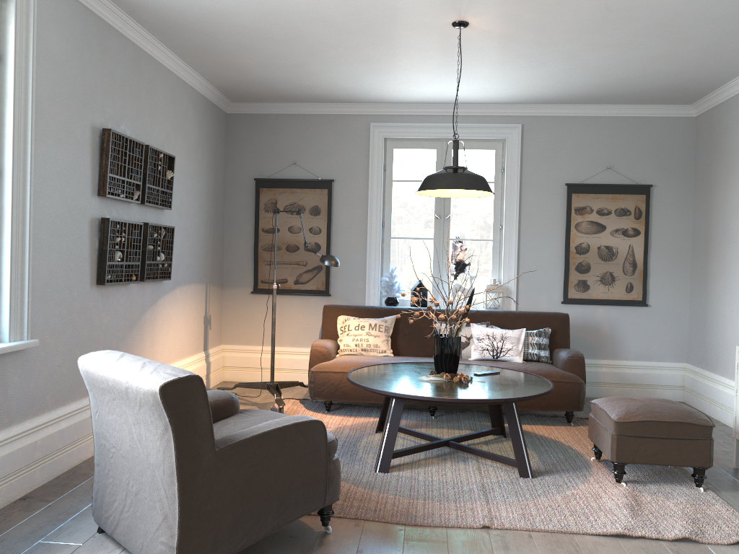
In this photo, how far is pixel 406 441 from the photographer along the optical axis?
4295mm

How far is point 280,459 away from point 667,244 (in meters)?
4.75

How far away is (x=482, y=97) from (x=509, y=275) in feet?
5.49

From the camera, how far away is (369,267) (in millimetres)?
6191

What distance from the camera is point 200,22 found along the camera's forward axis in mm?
4155

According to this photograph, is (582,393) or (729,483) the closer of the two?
(729,483)

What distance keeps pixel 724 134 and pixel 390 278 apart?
312cm

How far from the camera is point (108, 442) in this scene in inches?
105

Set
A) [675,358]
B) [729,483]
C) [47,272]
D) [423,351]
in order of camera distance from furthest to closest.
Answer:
[675,358] > [423,351] > [729,483] > [47,272]

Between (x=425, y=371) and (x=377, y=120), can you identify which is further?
(x=377, y=120)

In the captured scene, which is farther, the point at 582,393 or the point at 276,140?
the point at 276,140

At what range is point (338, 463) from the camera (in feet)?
9.27

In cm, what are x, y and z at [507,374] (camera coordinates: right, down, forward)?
(92, 68, 428)

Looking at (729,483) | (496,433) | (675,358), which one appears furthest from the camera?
(675,358)

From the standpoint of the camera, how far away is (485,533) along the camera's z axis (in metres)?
2.90

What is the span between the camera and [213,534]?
2.36m

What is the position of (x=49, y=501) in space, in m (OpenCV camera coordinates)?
(-1.56, 1.12, 3.12)

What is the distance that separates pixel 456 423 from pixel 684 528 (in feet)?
6.81

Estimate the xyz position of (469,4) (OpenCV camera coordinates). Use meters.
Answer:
(0.59, -1.57, 3.75)

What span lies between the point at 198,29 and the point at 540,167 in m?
3.36

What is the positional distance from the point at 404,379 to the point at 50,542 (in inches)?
82.0

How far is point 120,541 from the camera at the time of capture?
2.58m

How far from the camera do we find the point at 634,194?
5959 millimetres
